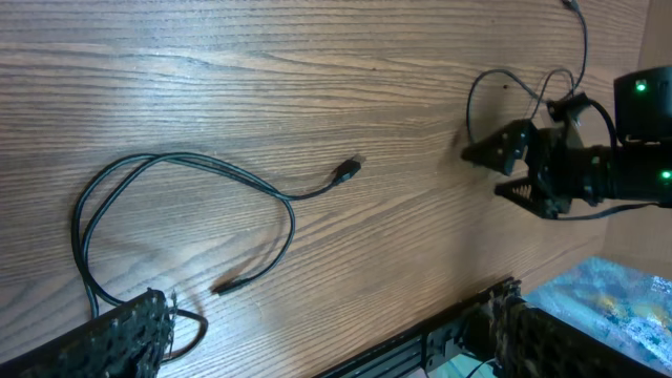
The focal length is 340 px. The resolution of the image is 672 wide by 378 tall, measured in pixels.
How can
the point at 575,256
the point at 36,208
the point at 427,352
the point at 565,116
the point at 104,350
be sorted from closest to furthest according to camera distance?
the point at 104,350
the point at 36,208
the point at 565,116
the point at 427,352
the point at 575,256

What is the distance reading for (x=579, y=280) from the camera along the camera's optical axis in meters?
0.92

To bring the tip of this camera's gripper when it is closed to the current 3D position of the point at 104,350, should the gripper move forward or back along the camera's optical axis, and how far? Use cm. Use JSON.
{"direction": "back", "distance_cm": 2.5}

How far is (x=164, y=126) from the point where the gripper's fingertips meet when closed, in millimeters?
239

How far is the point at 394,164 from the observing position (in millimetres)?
412

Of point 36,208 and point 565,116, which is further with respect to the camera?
point 565,116

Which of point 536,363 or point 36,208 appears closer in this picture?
point 536,363

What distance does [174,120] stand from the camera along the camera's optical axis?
27.5 centimetres

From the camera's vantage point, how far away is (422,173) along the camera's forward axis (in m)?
0.44

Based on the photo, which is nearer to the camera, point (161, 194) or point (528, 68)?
point (161, 194)

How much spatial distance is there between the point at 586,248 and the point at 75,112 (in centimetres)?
95.6

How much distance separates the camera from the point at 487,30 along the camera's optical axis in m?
0.45

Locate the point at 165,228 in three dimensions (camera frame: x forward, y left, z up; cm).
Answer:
(28.9, 14.6, -3.3)

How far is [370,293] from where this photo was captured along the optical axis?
0.44 m

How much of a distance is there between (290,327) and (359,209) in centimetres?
15.3

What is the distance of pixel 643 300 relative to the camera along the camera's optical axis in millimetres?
804

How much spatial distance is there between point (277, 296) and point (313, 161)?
0.15m

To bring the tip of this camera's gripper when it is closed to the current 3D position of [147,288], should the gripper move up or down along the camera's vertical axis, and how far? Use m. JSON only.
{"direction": "down", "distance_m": 0.051}

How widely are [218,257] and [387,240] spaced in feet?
0.69

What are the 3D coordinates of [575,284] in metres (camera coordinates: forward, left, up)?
(0.924, -0.653, -0.258)

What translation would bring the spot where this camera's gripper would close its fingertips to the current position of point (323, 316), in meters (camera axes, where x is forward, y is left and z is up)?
(0.308, 0.015, -0.116)

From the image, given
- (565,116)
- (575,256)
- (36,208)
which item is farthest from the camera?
(575,256)

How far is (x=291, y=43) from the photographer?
314 millimetres

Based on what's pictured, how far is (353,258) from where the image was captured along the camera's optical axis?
409 millimetres

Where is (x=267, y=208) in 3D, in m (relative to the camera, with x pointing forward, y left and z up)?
(0.335, 0.068, -0.018)

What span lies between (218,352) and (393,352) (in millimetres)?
234

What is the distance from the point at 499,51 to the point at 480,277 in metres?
0.35
